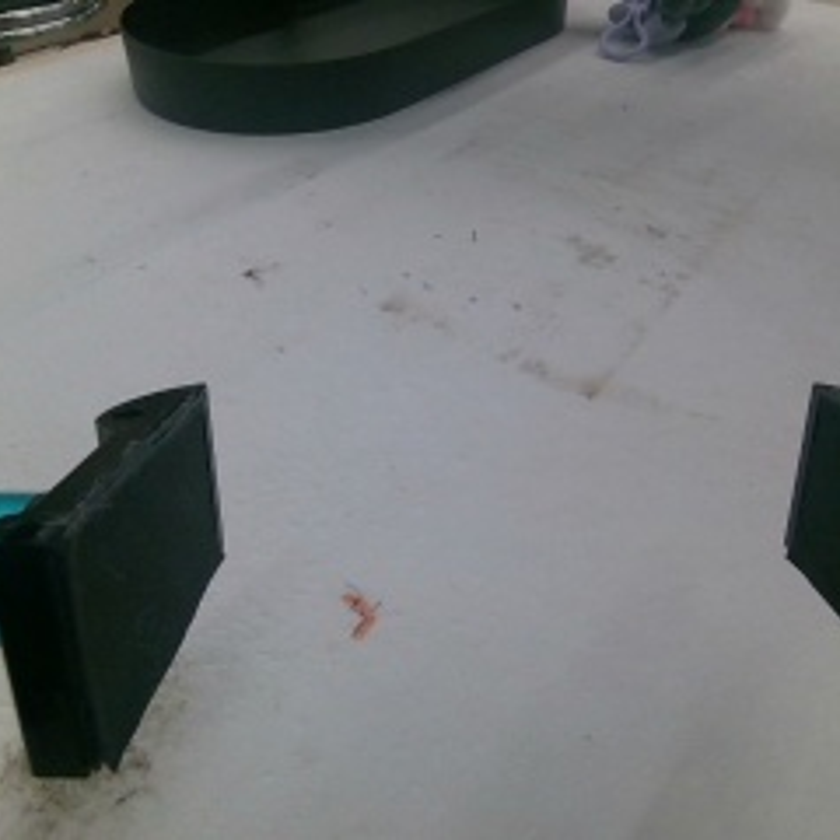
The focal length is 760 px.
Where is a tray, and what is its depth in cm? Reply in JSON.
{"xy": [344, 61], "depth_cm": 33.5}
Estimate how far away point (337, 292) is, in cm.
25.3
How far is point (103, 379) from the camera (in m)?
0.214
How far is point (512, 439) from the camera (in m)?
0.201
